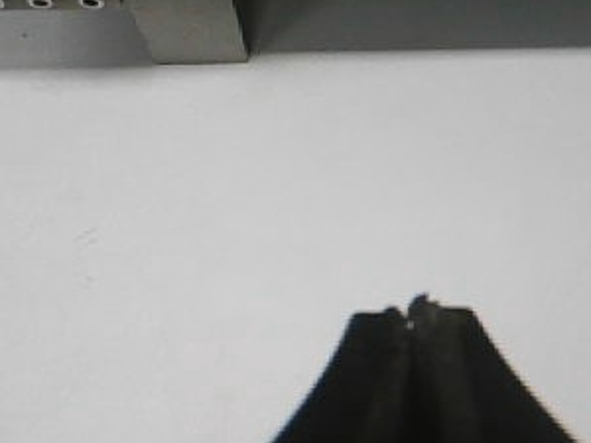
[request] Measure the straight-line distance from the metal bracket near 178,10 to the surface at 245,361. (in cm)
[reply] 11.5 centimeters.
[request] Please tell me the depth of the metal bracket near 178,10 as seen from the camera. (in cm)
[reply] 31.3 centimeters.
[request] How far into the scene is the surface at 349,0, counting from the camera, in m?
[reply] 0.356 meters.
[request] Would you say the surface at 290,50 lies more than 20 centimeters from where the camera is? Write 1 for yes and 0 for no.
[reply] 1
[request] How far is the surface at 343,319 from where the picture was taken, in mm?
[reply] 323 millimeters.
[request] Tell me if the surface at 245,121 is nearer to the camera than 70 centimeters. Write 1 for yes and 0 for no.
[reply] 1
